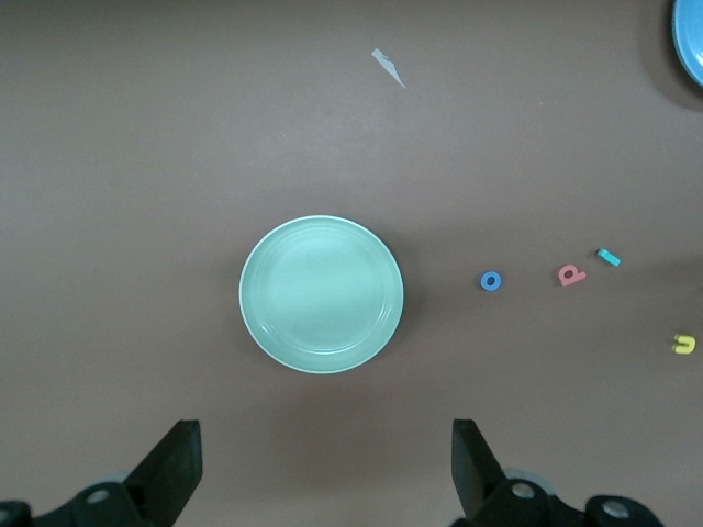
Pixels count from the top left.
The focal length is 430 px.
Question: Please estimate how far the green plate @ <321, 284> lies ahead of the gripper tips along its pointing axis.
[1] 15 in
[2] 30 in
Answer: [1] 15 in

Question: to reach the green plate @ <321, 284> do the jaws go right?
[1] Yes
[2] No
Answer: [2] No

